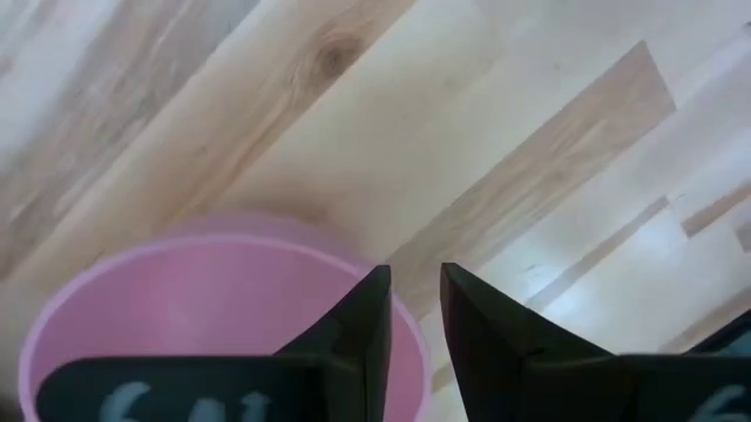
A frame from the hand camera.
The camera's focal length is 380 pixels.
<question>Is the gripper more to the left than the pink bowl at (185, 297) is? Return a boolean.</question>
<answer>false</answer>
<question>Give the depth of the pink bowl relative to the camera. Give it in m. Leave out the unit.</question>
<answer>0.193</answer>
<question>How much do I need to move up or down, in my own frame, to center the gripper on the pink bowl? Give it in m. Leave out the unit. Count down as positive.</question>
<answer>0.050</answer>
